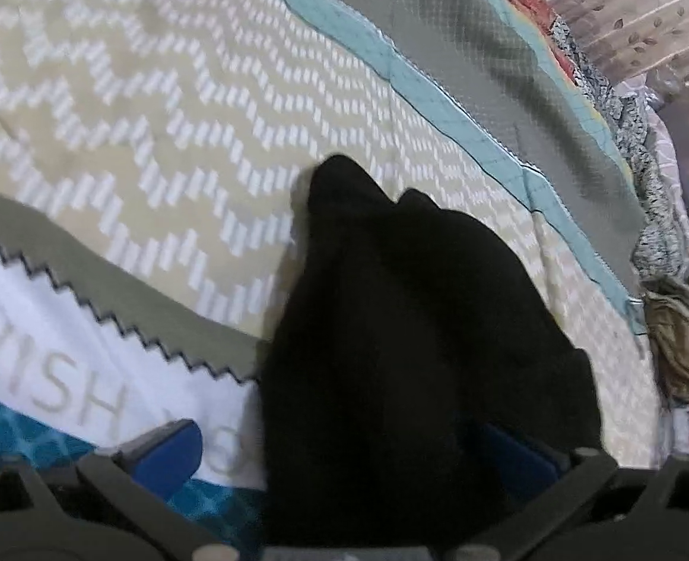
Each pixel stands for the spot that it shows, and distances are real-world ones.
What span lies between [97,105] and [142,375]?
0.343 ft

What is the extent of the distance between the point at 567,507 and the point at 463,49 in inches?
22.07

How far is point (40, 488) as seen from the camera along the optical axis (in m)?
0.07

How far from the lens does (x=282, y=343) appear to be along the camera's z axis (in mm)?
162

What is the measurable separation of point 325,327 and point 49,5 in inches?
7.77

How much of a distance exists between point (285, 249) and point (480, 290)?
0.08 metres

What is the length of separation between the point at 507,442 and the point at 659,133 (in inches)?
51.94

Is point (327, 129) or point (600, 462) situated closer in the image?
point (600, 462)

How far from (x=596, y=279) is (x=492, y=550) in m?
0.57

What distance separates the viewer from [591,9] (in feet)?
3.36

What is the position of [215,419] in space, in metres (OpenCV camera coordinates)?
(-0.041, 0.044, 0.131)

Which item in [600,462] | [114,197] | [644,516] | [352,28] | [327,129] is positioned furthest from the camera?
[352,28]

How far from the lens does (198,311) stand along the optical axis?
14.3 centimetres

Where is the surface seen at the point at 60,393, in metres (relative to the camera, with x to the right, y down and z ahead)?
(-0.075, 0.028, 0.095)

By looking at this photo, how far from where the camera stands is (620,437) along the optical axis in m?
0.38

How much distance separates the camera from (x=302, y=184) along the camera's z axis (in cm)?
21.2

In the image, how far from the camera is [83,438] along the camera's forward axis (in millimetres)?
94

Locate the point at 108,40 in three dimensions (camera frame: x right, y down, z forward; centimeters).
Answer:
(-10.4, -11.0, 15.4)

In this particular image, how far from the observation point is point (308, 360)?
0.512 feet

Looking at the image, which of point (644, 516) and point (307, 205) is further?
point (307, 205)

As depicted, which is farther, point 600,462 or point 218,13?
point 218,13

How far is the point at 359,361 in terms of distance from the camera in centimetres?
14.1

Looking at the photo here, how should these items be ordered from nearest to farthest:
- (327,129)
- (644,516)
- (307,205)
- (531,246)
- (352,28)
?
(644,516) < (307,205) < (327,129) < (352,28) < (531,246)
